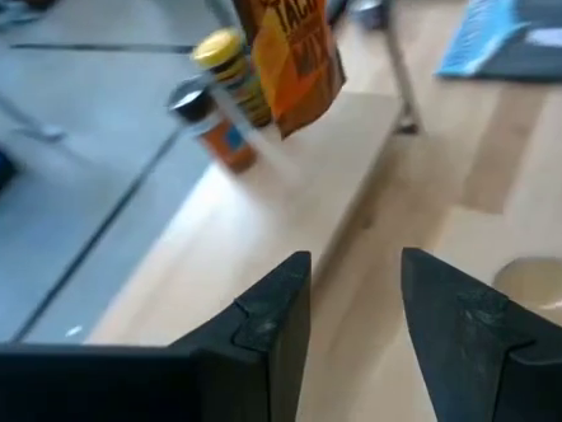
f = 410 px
Q: Which half of a mirrored copy of this photo contains the lid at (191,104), right or left?
A: Right.
Q: If the lid were nudged toward the picture's centre line, which way would it travel, right or left?
A: Right.
